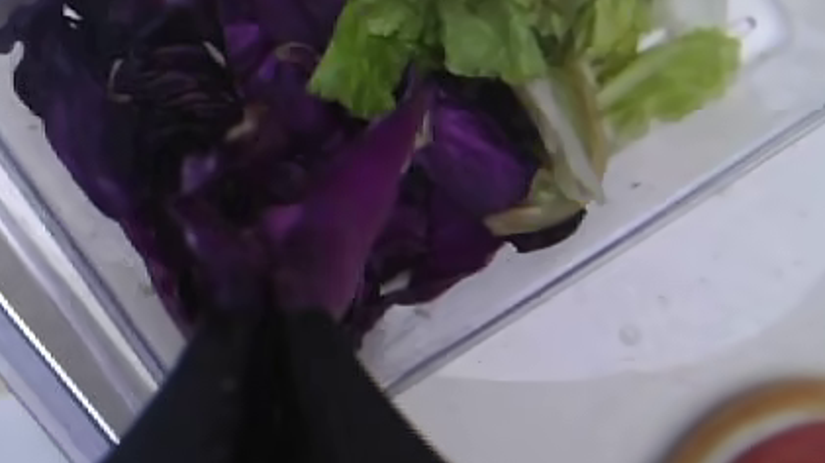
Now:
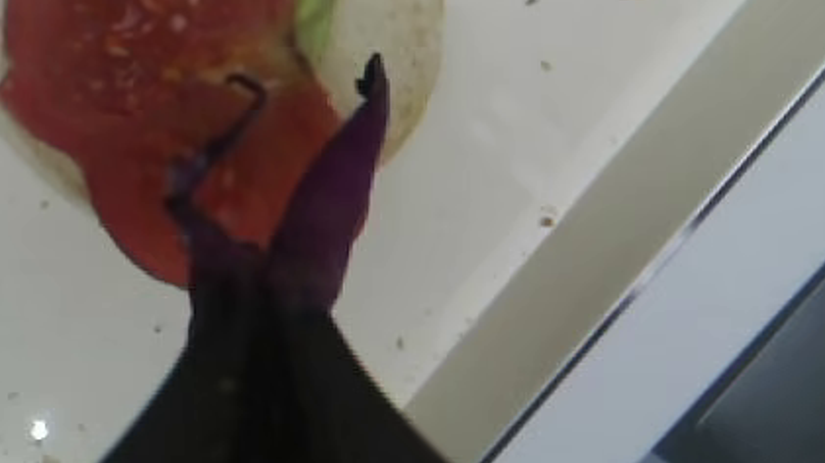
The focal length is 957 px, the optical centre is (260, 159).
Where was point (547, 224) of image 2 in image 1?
out of view
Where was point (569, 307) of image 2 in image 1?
out of view
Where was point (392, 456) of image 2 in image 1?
on the gripper
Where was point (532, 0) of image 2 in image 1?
out of view
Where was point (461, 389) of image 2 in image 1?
out of view
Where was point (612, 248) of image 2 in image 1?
out of view
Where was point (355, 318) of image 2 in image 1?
out of view
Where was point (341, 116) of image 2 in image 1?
out of view
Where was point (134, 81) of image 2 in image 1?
out of view
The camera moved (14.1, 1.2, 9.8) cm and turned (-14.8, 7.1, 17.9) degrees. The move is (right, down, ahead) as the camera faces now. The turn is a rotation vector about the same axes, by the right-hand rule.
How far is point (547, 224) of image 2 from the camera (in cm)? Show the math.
In image 1: out of view, so can't triangulate
Estimated depth ≈ 23.2 cm
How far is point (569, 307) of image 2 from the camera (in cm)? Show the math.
In image 1: out of view, so can't triangulate
Estimated depth ≈ 22.2 cm
